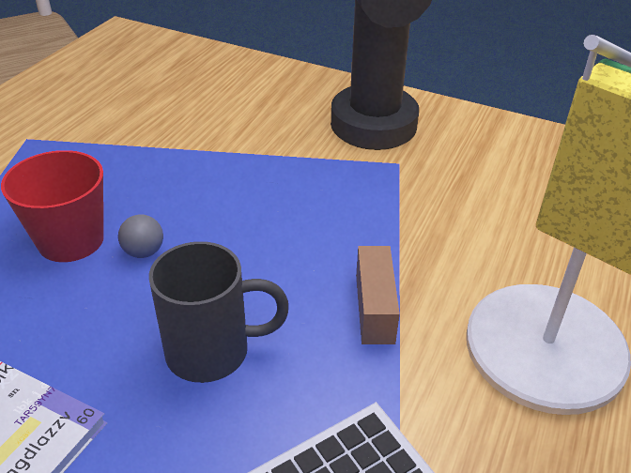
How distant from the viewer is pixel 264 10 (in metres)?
2.750

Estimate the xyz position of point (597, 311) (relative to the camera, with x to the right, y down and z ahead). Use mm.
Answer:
(261, 69, 634)

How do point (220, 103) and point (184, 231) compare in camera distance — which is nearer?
point (184, 231)

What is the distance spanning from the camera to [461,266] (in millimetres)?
698

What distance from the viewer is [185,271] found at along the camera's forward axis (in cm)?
59.1

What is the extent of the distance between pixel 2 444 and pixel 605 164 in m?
0.461

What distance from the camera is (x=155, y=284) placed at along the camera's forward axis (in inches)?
21.98

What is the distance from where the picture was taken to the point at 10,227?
0.732 meters

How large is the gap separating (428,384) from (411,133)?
370mm

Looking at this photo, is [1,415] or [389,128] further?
[389,128]

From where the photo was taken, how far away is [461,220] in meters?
0.753

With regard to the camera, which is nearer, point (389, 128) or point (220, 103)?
point (389, 128)

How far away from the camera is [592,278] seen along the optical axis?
687 mm

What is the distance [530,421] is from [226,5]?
8.267ft

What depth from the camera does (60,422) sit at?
1.776ft

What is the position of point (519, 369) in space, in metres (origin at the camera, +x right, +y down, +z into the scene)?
(0.173, 0.112, 0.583)

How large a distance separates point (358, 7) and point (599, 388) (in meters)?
0.470
